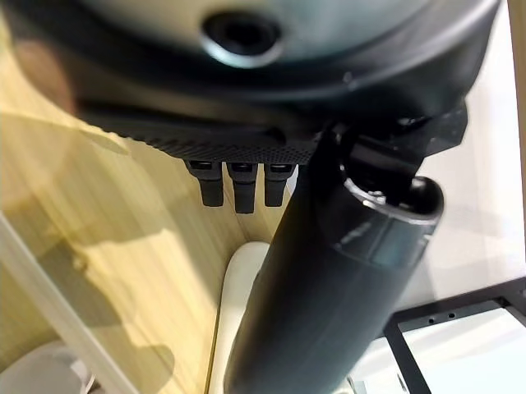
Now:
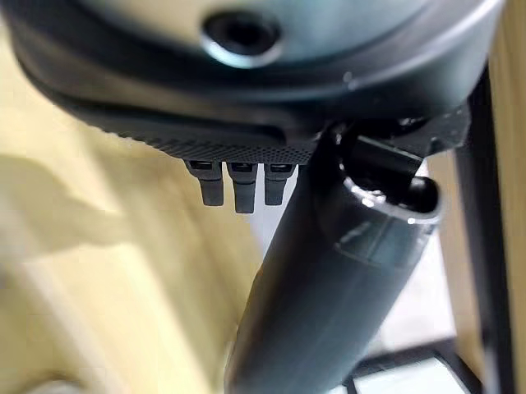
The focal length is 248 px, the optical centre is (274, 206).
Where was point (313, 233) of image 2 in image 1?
on the gripper
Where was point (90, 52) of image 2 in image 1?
on the gripper
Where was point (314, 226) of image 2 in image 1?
on the gripper
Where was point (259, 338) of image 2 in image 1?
on the gripper
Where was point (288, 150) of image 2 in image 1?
on the gripper
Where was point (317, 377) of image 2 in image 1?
moved
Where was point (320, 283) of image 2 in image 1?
on the gripper
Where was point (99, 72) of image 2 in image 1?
on the gripper
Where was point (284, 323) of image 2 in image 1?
on the gripper
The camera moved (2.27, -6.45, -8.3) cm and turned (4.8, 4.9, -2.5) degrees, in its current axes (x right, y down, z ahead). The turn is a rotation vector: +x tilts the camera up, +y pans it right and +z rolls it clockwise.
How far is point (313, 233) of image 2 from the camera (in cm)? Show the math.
Match in image 1: it moves with the camera, so can't triangulate
Depth by eye ≈ 6.2 cm
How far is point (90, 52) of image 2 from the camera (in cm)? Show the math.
Match in image 1: it moves with the camera, so can't triangulate
Depth by eye ≈ 4.2 cm
